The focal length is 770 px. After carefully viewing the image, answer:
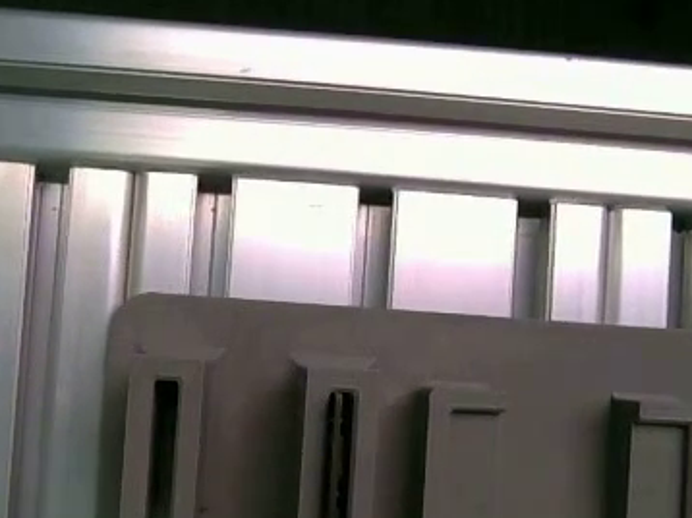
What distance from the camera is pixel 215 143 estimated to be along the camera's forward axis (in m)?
0.189

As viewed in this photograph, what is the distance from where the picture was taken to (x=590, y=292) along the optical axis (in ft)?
0.646

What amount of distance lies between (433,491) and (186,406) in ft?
0.192

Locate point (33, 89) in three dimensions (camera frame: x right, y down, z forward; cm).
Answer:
(-7.6, -4.1, 18.5)

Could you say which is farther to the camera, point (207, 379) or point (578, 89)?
point (578, 89)

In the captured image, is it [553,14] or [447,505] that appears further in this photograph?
[553,14]

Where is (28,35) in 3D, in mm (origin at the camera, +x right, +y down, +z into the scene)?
(-77, -54, 185)

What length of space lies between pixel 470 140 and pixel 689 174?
2.23 inches

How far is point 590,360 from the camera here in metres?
0.187

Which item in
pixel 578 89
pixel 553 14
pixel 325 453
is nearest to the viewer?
pixel 325 453

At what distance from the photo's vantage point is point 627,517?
17.5cm

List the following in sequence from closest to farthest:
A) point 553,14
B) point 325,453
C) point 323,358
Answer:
1. point 325,453
2. point 323,358
3. point 553,14

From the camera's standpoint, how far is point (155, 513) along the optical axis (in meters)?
0.154

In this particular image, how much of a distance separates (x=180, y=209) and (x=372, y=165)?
0.158 feet

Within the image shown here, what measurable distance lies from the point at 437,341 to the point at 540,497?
0.044m

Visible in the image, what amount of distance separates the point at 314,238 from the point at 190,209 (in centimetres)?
3.1

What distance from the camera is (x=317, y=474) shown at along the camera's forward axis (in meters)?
0.152

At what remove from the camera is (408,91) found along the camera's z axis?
196mm

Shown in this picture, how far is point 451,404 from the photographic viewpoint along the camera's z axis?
173 mm

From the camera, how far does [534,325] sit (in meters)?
0.187

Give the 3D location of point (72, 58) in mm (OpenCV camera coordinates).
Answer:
(-66, -48, 185)

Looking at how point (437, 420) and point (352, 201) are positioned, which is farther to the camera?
point (352, 201)

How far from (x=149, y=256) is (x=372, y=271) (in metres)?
0.054
